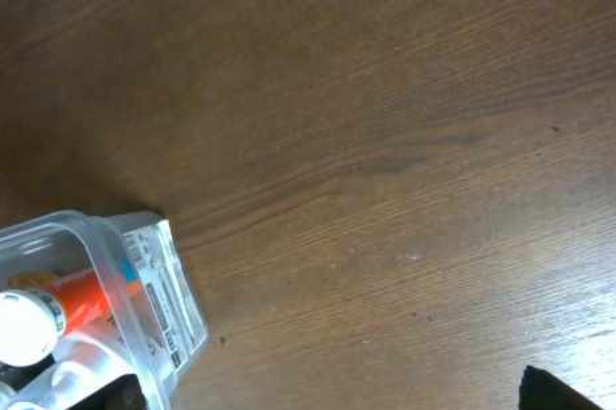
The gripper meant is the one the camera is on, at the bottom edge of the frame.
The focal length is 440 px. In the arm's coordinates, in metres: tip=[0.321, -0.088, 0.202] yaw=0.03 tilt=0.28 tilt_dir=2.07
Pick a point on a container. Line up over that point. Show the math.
Container: at (105, 268)
Spot straight below the gripper: (357, 237)
Gap right in the picture ≈ -0.125 m
Gap up in the picture ≈ -0.003 m
Picture right, in the arm's axes = (cos(yaw), sin(yaw)) = (cos(0.03), sin(0.03)) = (1.000, 0.030)
Picture up, in the arm's axes = (-sin(yaw), cos(yaw)) = (-0.030, 1.000)
Move = gap right * picture right + gap up * picture up = -0.125 * (1.000, 0.030) + (-0.003) * (-0.030, 1.000) = (-0.125, -0.007) m
Target = tip + move = (0.321, -0.088) + (-0.125, -0.007) = (0.196, -0.095) m
Distance to move = sqrt((-0.125)^2 + (-0.007)^2) = 0.125 m
Lined up before moving (within 0.02 m)? 0.125 >= 0.02, so no
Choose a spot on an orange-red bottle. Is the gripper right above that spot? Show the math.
Orange-red bottle: at (50, 311)
Spot straight below the gripper: (357, 237)
Gap right in the picture ≈ -0.127 m
Gap up in the picture ≈ -0.013 m
Picture right, in the arm's axes = (cos(yaw), sin(yaw)) = (cos(0.03), sin(0.03)) = (1.000, 0.030)
Picture up, in the arm's axes = (-sin(yaw), cos(yaw)) = (-0.030, 1.000)
Move = gap right * picture right + gap up * picture up = -0.127 * (1.000, 0.030) + (-0.013) * (-0.030, 1.000) = (-0.127, -0.017) m
Target = tip + move = (0.321, -0.088) + (-0.127, -0.017) = (0.194, -0.105) m
Distance to move = sqrt((-0.127)^2 + (-0.017)^2) = 0.128 m
Lined up (within 0.02 m)? 0.128 >= 0.02, so no
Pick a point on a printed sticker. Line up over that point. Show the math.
Printed sticker: at (165, 307)
Spot straight below the gripper: (357, 237)
Gap right in the picture ≈ -0.116 m
Gap up in the picture ≈ -0.039 m
Picture right, in the arm's axes = (cos(yaw), sin(yaw)) = (cos(0.03), sin(0.03)) = (1.000, 0.030)
Picture up, in the arm's axes = (-sin(yaw), cos(yaw)) = (-0.030, 1.000)
Move = gap right * picture right + gap up * picture up = -0.116 * (1.000, 0.030) + (-0.039) * (-0.030, 1.000) = (-0.115, -0.042) m
Target = tip + move = (0.321, -0.088) + (-0.115, -0.042) = (0.206, -0.130) m
Distance to move = sqrt((-0.115)^2 + (-0.042)^2) = 0.122 m
Lined up before moving (within 0.02 m)? 0.122 >= 0.02, so no
